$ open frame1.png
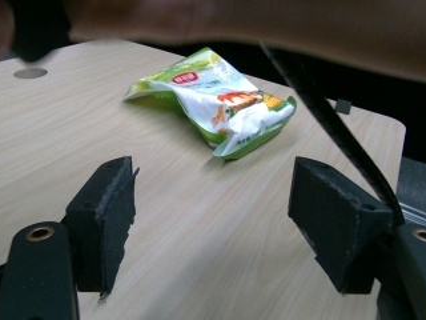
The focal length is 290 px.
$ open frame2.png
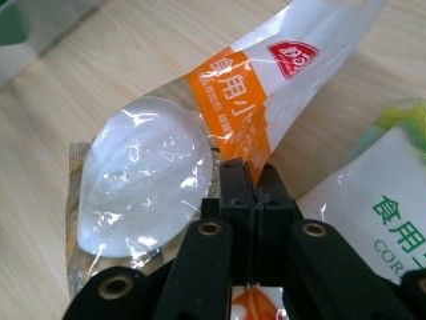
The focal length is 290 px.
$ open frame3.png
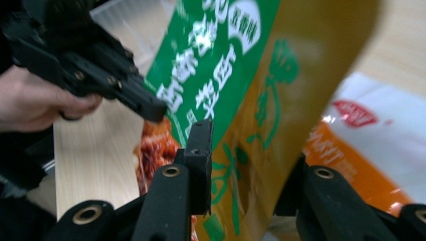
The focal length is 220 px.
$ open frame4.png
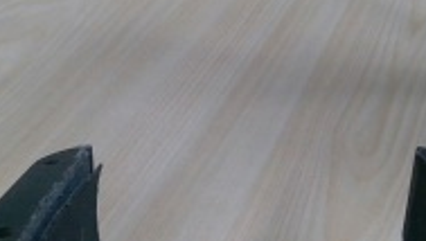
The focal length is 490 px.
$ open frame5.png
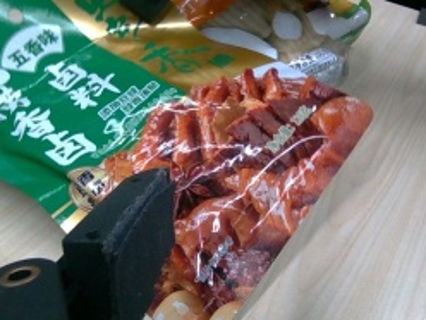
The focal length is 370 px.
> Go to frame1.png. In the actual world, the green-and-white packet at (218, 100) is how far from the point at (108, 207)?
246 millimeters
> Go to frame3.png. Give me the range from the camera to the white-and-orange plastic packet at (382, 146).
147 millimeters
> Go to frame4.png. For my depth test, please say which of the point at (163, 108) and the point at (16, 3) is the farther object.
The point at (16, 3)
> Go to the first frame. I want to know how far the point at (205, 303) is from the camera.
184 millimeters
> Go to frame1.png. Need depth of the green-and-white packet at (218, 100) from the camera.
304 millimeters
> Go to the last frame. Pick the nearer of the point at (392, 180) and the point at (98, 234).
The point at (98, 234)
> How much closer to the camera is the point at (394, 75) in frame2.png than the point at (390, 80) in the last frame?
122 millimeters
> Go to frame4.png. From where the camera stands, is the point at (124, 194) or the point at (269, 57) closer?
The point at (124, 194)
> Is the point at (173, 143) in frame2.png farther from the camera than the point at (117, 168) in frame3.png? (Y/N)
N
